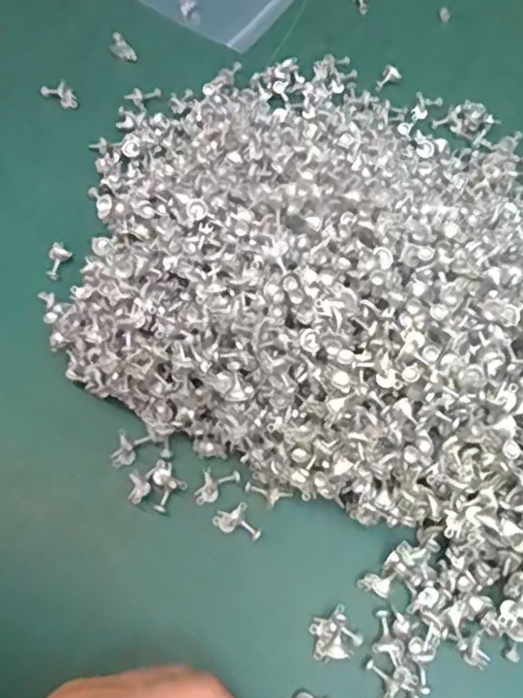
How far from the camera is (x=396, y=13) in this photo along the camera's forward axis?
0.40 m

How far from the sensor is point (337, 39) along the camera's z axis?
0.39m

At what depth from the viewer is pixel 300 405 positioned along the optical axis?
0.26 m

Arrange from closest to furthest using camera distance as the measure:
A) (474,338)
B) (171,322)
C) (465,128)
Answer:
(474,338) < (171,322) < (465,128)

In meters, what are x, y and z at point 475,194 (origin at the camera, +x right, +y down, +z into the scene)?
(0.104, -0.076, 0.316)

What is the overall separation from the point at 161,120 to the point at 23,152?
75 millimetres

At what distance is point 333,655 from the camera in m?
0.26

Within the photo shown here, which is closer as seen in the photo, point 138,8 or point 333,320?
point 333,320

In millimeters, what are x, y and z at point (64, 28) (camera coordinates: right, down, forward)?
(-116, -191, 393)

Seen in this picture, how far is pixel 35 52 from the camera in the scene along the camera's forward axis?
381 mm

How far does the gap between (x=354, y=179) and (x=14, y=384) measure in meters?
0.18

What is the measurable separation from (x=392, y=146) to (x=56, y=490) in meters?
0.23

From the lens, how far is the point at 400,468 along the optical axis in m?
0.25

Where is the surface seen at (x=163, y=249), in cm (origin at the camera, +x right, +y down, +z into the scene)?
(-4.1, -4.3, 28.5)

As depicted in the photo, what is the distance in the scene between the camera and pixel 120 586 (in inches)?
10.87

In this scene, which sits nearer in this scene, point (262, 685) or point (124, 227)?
point (262, 685)

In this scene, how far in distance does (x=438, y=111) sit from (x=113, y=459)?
0.834 ft

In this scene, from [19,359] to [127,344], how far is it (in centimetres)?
6.8

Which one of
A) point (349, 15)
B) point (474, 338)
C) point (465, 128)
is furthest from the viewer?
point (349, 15)

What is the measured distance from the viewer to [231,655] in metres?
0.27

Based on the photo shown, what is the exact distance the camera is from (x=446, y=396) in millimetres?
237

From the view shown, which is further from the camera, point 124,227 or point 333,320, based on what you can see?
point 124,227

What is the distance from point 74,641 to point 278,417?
0.374 feet
